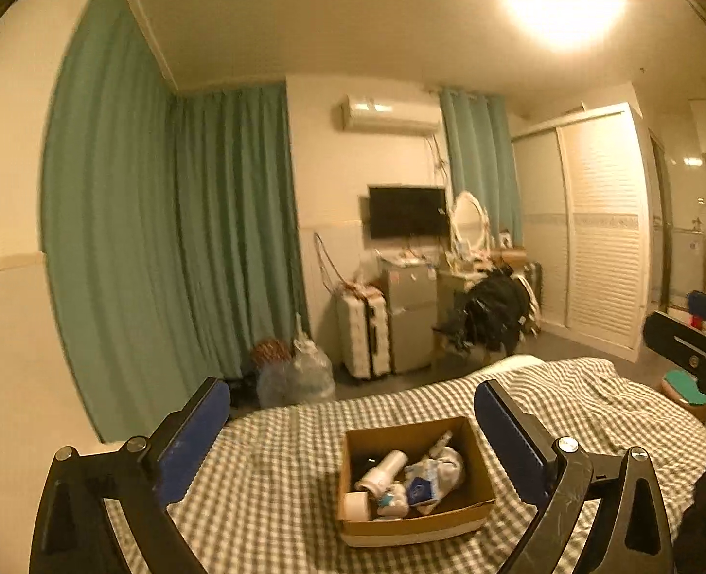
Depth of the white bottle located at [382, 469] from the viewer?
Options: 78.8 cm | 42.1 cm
42.1 cm
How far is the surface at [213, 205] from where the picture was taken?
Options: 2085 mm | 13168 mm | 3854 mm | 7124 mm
2085 mm
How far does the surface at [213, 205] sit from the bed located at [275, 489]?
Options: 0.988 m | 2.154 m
2.154 m
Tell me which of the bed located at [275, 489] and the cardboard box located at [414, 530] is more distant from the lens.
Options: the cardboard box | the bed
the bed
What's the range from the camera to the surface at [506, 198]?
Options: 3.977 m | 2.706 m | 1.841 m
2.706 m
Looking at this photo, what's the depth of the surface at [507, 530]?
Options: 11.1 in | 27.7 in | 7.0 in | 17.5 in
11.1 in
